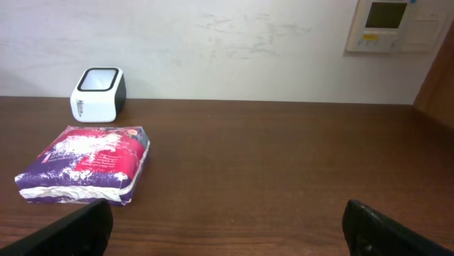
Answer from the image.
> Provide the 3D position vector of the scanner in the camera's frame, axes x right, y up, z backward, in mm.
-262, 68, -474
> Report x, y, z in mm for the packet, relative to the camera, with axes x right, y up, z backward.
-173, -47, -285
